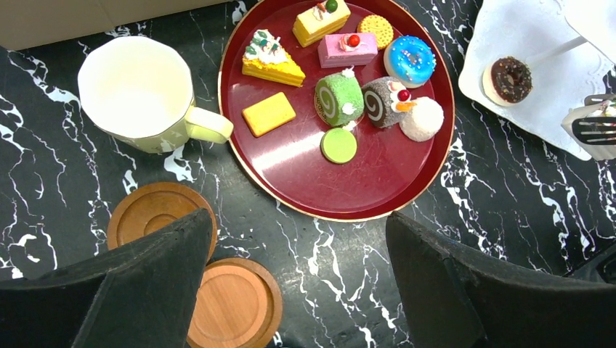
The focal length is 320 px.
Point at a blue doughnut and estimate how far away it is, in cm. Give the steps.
Pixel: (409, 57)
Edges: (388, 45), (431, 75)
Apparent size = sqrt((431 - 388)^2 + (75 - 45)^2) = 52 px
Physical size: about 6.7 cm
Distance from the camera = focal length * physical size / apparent size = 320 * 6.7 / 52 = 41.2 cm
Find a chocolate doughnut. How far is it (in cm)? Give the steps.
Pixel: (508, 79)
Edges: (491, 65), (524, 98)
Apparent size = sqrt((524 - 491)^2 + (98 - 65)^2) = 47 px
Physical size: about 6.5 cm
Distance from the camera = focal length * physical size / apparent size = 320 * 6.5 / 47 = 44.3 cm
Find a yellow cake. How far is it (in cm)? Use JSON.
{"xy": [268, 64], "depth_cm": 35.0}
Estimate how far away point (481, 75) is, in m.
0.45
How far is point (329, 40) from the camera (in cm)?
36.8
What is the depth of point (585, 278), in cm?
46.6
